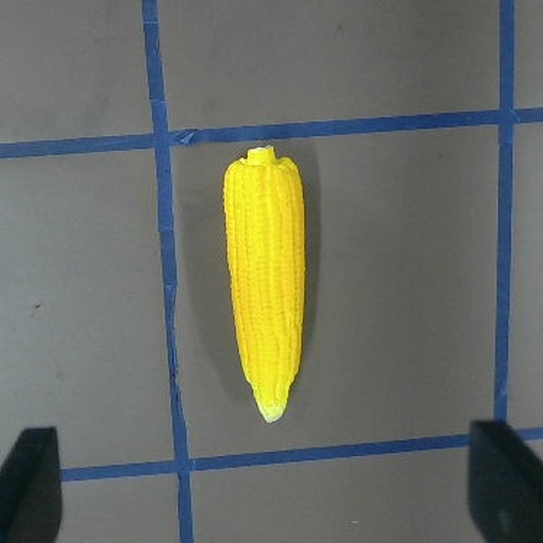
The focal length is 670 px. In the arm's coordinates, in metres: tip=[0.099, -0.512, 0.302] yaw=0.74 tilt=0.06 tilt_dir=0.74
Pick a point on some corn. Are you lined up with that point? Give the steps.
Corn: pixel (262, 194)
Going straight down, the gripper lands at: (204, 234)
Gap right in the image ≈ 0.035 m
Gap up in the image ≈ 0.031 m
Image right, in the arm's axes = (cos(yaw), sin(yaw)) = (cos(0.74), sin(0.74)) = (0.738, 0.674)
Image up, in the arm's axes = (-sin(yaw), cos(yaw)) = (-0.674, 0.738)
Move = gap right × image right + gap up × image up = 0.035 × (0.738, 0.674) + 0.031 × (-0.674, 0.738) = (0.005, 0.046) m
Target = tip + move = (0.099, -0.512) + (0.005, 0.046) = (0.104, -0.466) m
Distance to move = √(0.005² + 0.046²) = 0.046 m
Lined up (within 0.02 m)? 0.046 ≥ 0.02, so no
